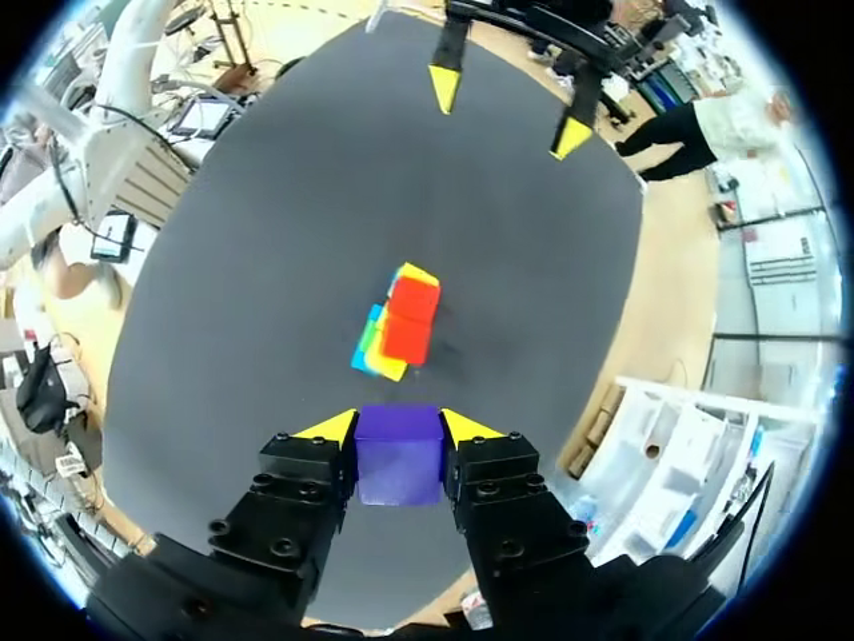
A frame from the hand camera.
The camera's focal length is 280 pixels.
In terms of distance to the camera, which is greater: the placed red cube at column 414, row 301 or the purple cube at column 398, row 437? The placed red cube
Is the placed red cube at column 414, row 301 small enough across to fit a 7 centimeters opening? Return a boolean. True
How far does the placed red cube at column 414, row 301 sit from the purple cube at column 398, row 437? ~13.3 centimeters
